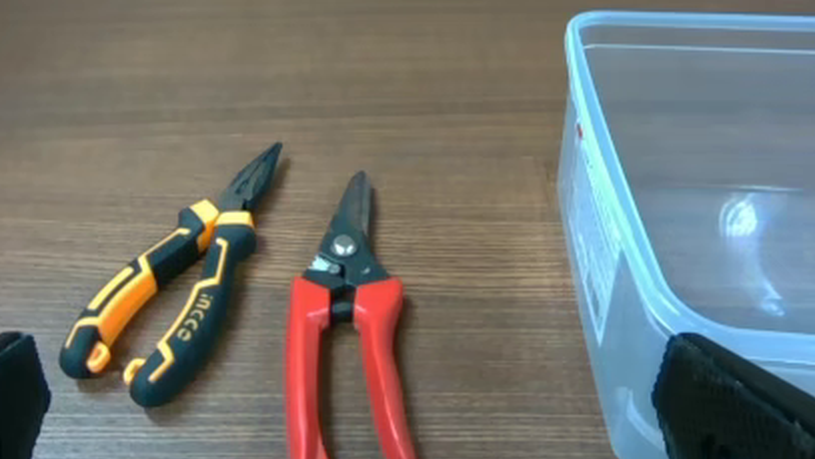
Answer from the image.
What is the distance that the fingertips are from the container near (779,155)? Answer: 0.324m
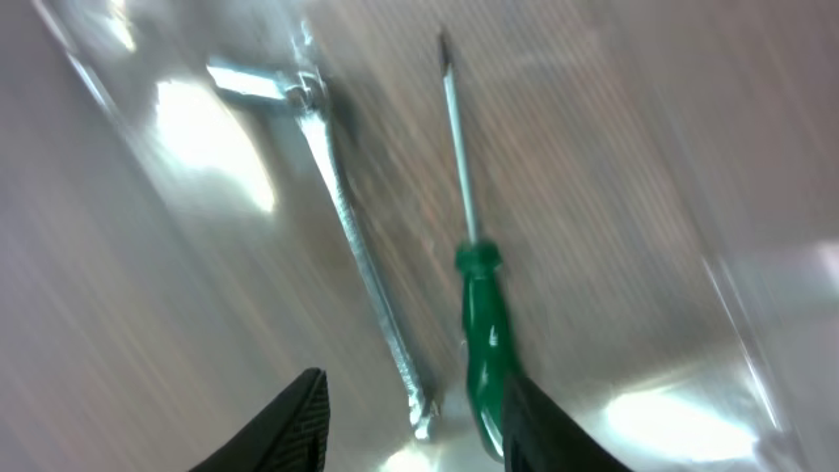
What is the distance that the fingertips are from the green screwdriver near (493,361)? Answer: 0.055m
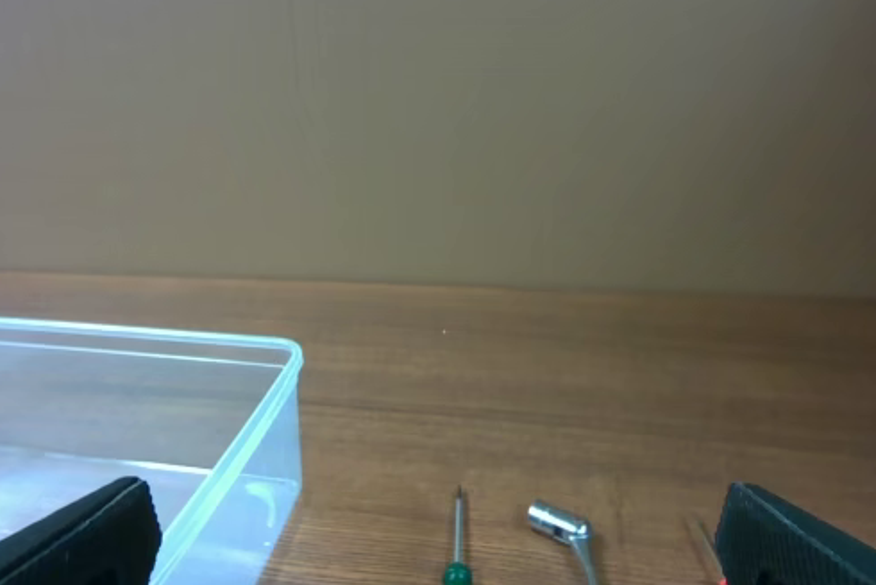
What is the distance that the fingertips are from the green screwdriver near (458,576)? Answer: 0.221m
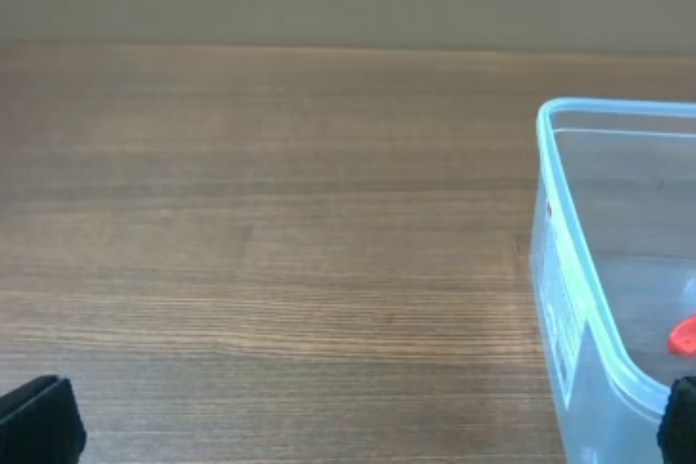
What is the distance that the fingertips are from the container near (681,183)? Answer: 0.288m
